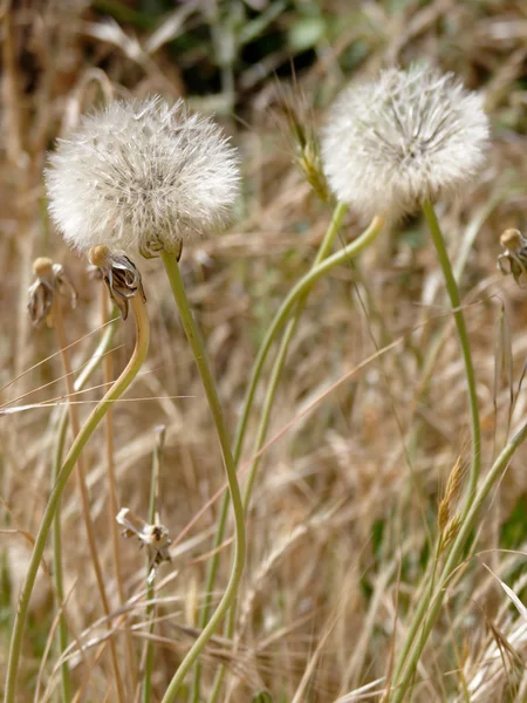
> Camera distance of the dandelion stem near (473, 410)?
Depth: 41.4 centimetres.
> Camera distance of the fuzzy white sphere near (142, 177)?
Depth: 37.1 centimetres.
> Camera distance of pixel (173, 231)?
Depth: 36.1 centimetres.
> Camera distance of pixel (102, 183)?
Depth: 37.4 centimetres.
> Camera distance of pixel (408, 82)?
Depth: 45.7 centimetres.
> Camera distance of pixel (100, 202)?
Depth: 36.9 centimetres.
